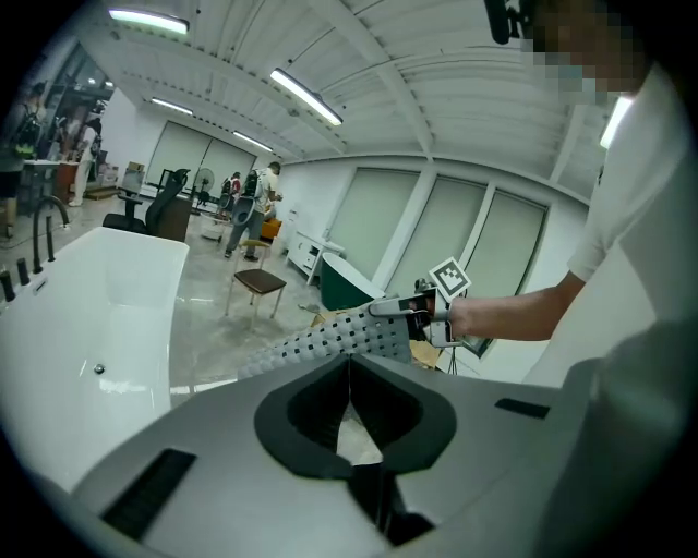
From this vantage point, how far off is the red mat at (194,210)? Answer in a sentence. This photo doesn't show any red mat.
Give a pixel on the mat, and its distance along the optical axis in metres. (328,341), 0.31 m
